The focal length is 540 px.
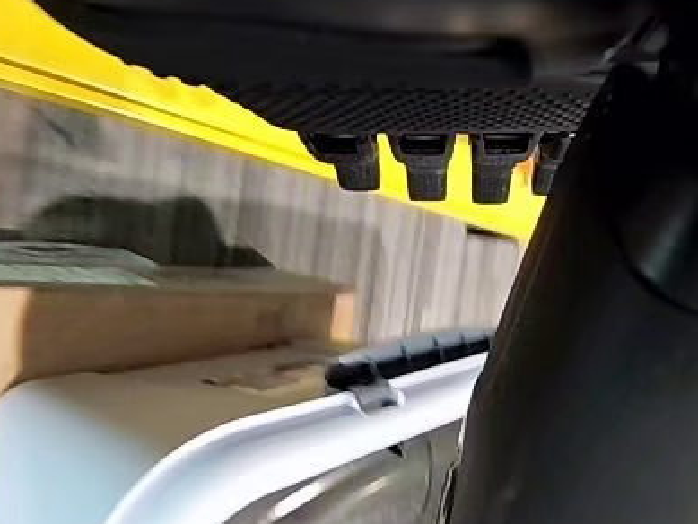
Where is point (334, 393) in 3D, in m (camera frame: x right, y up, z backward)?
(-0.006, -0.071, -0.303)

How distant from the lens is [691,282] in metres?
0.058

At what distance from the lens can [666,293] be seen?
0.197 feet

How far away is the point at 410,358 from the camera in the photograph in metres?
0.359

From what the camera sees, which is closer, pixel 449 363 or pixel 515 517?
pixel 515 517

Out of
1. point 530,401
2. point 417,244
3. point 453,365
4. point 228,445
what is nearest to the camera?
point 530,401

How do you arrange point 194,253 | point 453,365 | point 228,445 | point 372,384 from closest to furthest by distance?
1. point 228,445
2. point 372,384
3. point 453,365
4. point 194,253

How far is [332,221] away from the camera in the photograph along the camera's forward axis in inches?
35.38

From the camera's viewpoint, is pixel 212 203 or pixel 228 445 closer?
pixel 228 445

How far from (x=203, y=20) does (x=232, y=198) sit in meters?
0.734

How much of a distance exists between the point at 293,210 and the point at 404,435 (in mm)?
571

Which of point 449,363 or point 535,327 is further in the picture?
point 449,363

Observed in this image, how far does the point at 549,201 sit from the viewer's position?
73mm

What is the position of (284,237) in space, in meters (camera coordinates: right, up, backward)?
(-0.092, 0.037, -0.849)

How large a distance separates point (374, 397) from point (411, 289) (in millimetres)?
744

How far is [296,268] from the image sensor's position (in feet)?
2.868

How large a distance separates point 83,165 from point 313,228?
0.319 metres

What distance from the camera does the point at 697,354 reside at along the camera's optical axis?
0.062 metres

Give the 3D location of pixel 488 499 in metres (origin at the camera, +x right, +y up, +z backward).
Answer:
(0.025, -0.042, -0.096)

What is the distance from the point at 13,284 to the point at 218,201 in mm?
300

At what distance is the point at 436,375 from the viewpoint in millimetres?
350

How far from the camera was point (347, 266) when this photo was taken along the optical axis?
3.076 ft
